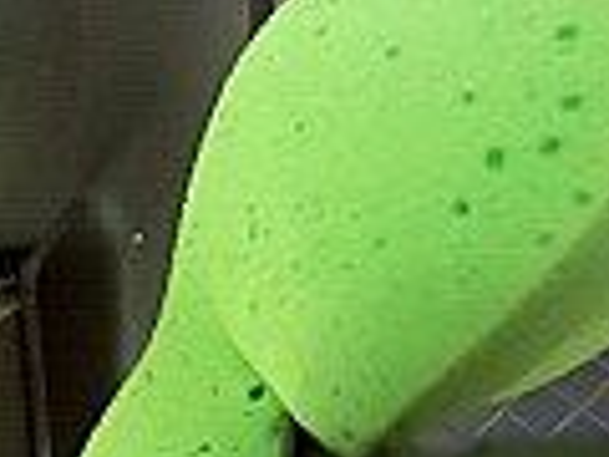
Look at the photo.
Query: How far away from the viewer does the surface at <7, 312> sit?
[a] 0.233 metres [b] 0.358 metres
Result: [a] 0.233 metres
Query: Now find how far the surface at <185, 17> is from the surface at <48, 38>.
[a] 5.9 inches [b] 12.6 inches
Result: [a] 5.9 inches
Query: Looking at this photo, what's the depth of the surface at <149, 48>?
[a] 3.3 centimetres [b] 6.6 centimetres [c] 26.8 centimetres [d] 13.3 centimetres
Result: [c] 26.8 centimetres
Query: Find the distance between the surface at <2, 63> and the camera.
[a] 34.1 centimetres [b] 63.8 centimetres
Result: [a] 34.1 centimetres
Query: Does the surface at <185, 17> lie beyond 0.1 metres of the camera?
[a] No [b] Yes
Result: [b] Yes
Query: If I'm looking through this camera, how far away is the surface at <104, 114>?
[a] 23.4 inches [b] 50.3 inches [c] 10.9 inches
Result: [c] 10.9 inches
